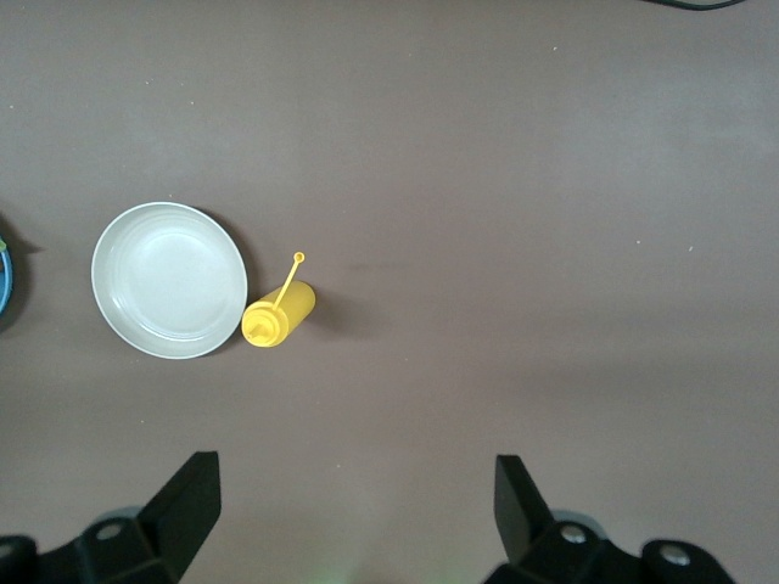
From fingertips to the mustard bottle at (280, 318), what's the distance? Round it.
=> Approx. 12 inches
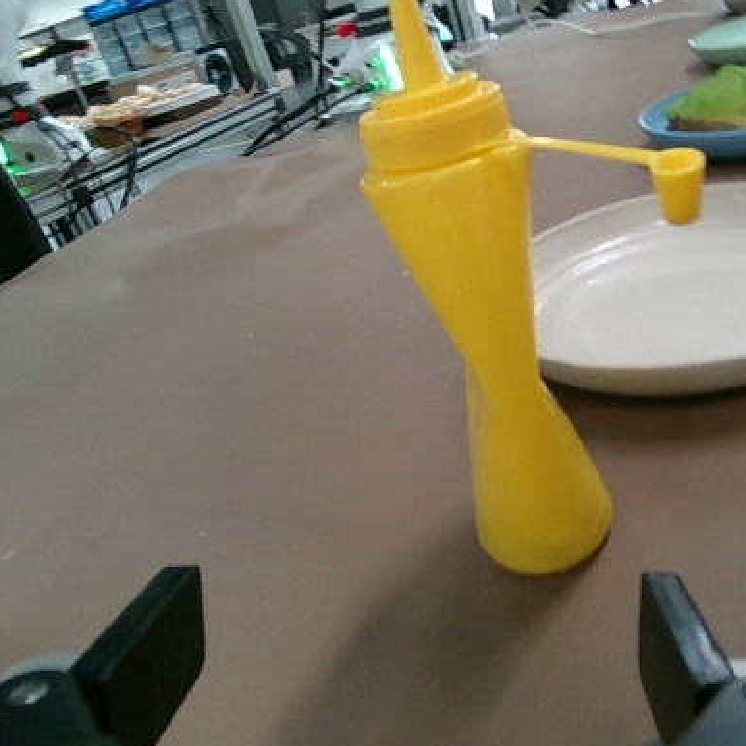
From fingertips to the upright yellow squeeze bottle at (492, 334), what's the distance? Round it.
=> Approx. 3 inches
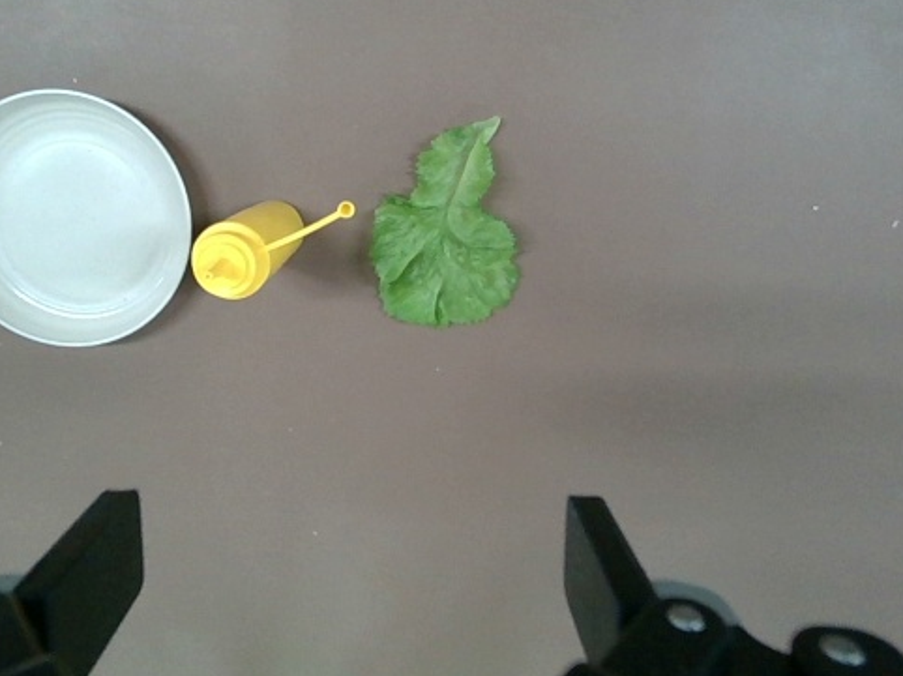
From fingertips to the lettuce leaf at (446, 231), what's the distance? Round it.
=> Approx. 16 inches
